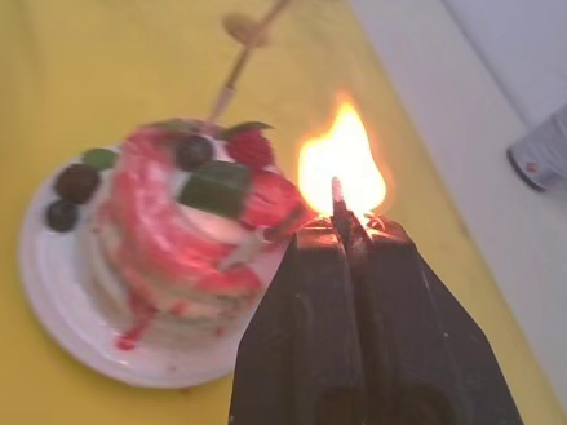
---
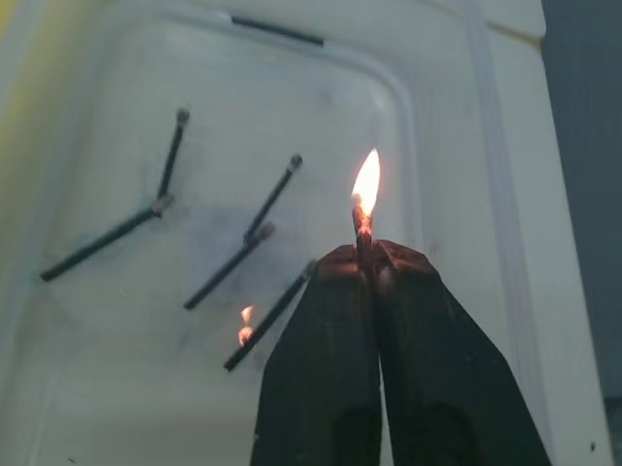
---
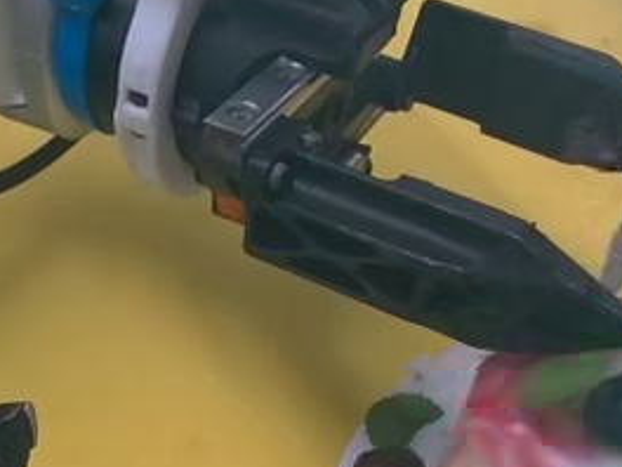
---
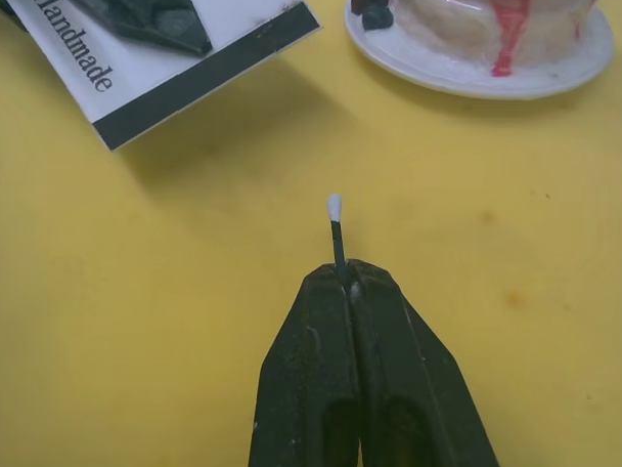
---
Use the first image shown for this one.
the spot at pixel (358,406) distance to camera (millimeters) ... 62
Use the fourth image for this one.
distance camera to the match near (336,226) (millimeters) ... 126
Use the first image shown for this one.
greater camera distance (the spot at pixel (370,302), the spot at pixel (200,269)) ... spot at pixel (200,269)
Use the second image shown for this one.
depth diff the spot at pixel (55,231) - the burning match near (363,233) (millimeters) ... 48
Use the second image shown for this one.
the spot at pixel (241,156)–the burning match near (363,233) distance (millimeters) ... 92
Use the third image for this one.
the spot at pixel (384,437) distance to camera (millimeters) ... 232
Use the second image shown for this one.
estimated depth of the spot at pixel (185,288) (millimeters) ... 159
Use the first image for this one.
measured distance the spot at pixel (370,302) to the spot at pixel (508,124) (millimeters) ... 589
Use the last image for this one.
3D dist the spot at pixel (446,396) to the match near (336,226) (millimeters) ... 72
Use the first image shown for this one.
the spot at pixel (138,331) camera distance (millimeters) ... 207
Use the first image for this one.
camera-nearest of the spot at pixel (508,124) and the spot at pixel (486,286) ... spot at pixel (486,286)
